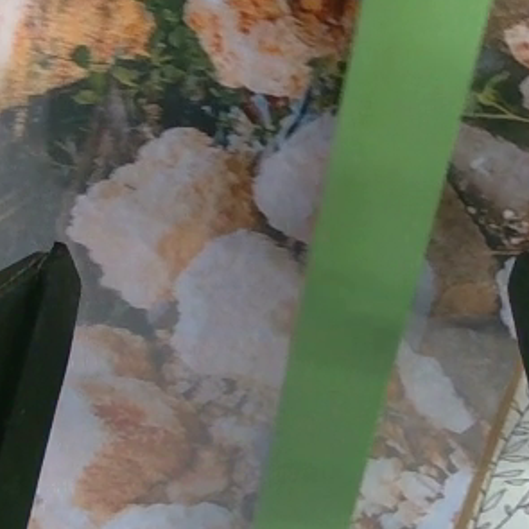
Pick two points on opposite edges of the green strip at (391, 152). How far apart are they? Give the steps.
Real size ≈ 2.0 cm
Edge pixels: (336, 138), (445, 166)
Size in the image = √((445 − 336)² + (166 − 138)²) = 113 px
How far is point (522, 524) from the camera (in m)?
0.189
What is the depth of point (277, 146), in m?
0.166
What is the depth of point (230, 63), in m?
0.162
